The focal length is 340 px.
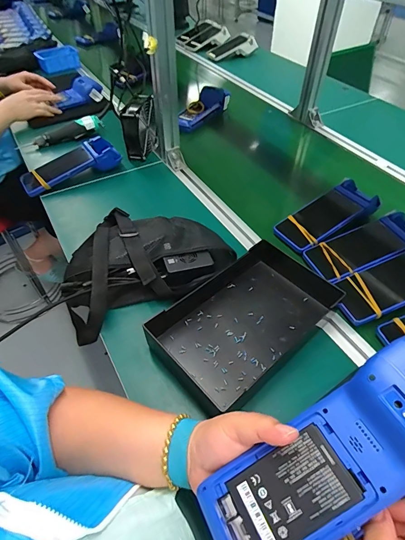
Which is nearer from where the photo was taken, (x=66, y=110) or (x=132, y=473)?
(x=132, y=473)

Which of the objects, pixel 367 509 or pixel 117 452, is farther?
pixel 117 452

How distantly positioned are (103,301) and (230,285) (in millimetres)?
206

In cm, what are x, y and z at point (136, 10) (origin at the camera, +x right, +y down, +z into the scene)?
(-35.8, -140.1, 182.4)

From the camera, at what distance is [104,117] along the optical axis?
0.97 m

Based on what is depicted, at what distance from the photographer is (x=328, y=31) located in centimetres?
84.5

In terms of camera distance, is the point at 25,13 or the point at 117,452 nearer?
the point at 117,452

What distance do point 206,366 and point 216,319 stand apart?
0.08 meters

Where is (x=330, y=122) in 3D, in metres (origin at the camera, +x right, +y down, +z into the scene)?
(0.419, -0.486, 1.112)

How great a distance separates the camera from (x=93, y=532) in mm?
250

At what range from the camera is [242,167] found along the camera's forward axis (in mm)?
1167

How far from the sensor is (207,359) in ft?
1.58

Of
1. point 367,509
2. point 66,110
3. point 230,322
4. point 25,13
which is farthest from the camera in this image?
point 25,13

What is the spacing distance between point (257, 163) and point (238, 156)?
0.09 m

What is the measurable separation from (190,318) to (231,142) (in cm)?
75.7

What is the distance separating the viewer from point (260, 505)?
26.5 centimetres

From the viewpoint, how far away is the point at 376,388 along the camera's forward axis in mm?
248

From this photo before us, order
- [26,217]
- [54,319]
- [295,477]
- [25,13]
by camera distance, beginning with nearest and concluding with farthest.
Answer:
[295,477]
[26,217]
[54,319]
[25,13]

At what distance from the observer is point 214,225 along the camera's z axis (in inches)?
34.72

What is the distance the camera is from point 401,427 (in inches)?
9.20

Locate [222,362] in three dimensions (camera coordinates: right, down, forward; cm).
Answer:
(2.8, 13.1, 47.7)

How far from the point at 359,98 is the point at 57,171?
952 mm

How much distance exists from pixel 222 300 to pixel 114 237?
20.9 centimetres
